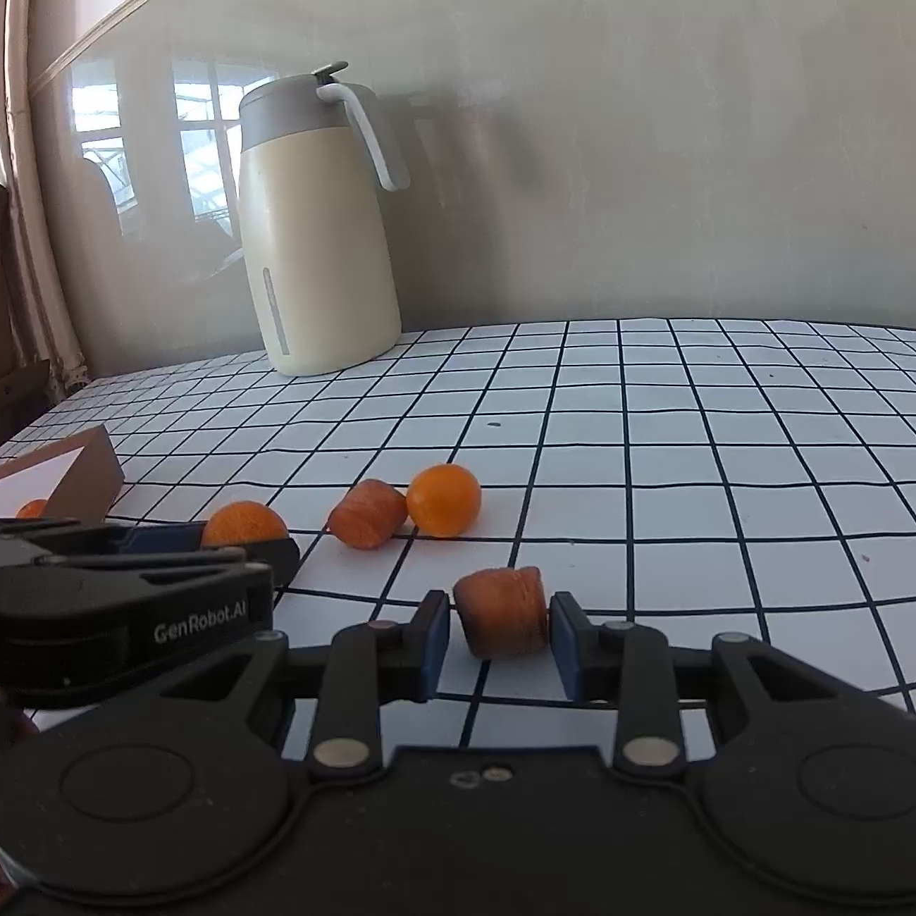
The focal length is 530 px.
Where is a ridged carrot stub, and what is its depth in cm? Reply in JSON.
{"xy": [502, 611], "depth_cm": 14.0}
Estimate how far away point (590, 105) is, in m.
0.399
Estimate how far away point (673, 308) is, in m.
0.488
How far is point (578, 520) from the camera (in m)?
0.230
